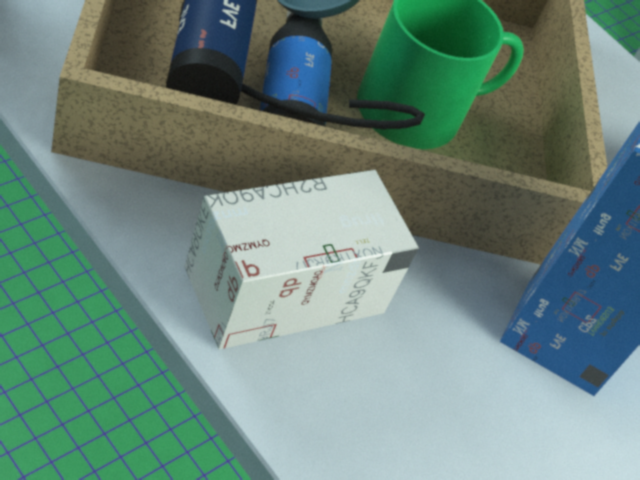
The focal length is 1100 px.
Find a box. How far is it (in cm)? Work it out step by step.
Pixel: (297, 256)
Endpoints: (189, 277), (407, 229)
Apparent size = sqrt((407 - 189)^2 + (277 - 229)^2) = 223 px
Physical size ≈ 15.1 cm
Depth = focal length * physical size / apparent size = 1100 * 15.1 / 223 = 74.5 cm
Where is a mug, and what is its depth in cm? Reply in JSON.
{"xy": [433, 71], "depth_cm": 82.2}
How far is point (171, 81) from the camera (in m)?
0.773
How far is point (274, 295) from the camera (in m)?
0.692
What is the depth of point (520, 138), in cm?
92.7
